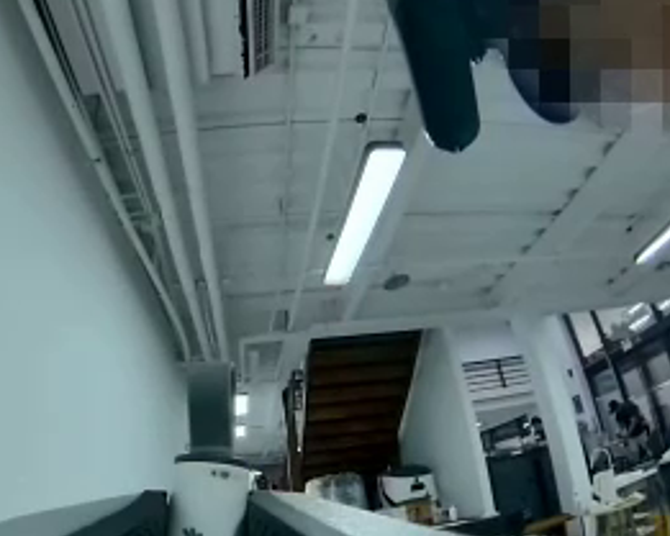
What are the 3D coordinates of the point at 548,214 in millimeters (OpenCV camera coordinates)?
(1796, -459, 3302)

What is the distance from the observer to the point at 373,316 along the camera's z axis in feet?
13.34

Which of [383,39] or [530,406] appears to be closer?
[383,39]

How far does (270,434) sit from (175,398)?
1712 mm

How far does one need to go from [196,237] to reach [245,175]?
48.6 centimetres

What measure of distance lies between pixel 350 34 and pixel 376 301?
104.70 inches

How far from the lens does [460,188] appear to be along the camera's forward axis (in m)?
2.79

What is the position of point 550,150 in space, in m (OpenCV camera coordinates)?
(1.486, -0.796, 2.642)

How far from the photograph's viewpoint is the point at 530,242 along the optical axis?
3.63 m

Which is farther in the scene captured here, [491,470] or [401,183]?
[491,470]

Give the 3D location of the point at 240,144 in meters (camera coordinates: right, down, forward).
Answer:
(-0.492, -0.685, 2.057)

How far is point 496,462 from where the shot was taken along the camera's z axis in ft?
11.63

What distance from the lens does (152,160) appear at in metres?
1.52

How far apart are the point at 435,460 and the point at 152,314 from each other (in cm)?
318.4

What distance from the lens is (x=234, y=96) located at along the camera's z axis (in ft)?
5.93

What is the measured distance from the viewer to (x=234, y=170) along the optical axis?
2.19 meters

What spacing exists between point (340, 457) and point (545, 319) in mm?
2828

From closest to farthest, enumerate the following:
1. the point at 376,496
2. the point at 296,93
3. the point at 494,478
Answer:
the point at 296,93 < the point at 494,478 < the point at 376,496

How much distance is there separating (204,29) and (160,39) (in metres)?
0.20

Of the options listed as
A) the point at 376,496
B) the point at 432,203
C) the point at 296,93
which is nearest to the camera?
the point at 296,93

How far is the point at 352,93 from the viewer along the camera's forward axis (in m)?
1.97

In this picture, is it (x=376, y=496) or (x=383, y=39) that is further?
(x=376, y=496)

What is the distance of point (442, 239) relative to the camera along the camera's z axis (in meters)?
3.29
